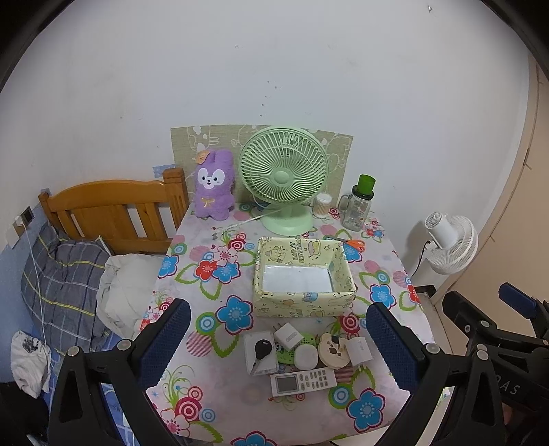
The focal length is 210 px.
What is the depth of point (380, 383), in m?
0.324
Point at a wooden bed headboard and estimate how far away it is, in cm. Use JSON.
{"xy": [98, 205], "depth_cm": 66.1}
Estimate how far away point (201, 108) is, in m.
0.523
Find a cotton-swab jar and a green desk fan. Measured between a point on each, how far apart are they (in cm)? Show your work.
Cotton-swab jar: pixel (323, 200), depth ≈ 68.2 cm
Green desk fan: pixel (283, 164), depth ≈ 44.4 cm
Gap in the image plane ≈ 14.3 cm
Depth gap = 68.2 - 44.4 = 23.8 cm
Straight-line distance = √(gap in the image plane² + depth gap²) = √(14.3² + 23.8²) = 27.8 cm
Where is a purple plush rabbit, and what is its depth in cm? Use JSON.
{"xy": [214, 175], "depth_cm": 60.3}
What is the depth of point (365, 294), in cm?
49.4
